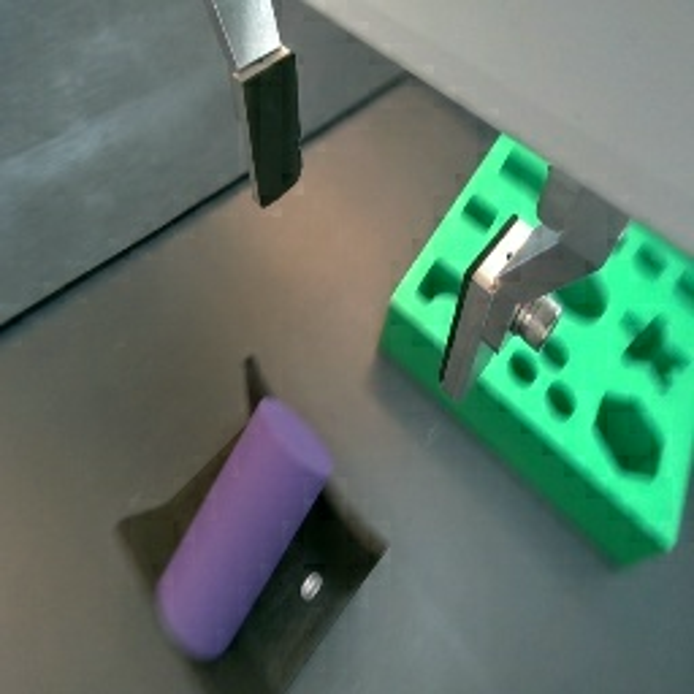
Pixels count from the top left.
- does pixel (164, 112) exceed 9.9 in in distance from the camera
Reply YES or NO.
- YES
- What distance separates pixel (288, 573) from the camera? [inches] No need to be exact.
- about 11 in
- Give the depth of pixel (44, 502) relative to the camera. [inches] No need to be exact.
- about 11 in
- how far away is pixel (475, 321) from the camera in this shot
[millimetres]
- about 114 mm
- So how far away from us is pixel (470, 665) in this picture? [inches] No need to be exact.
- about 11 in
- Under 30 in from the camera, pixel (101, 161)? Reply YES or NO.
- YES
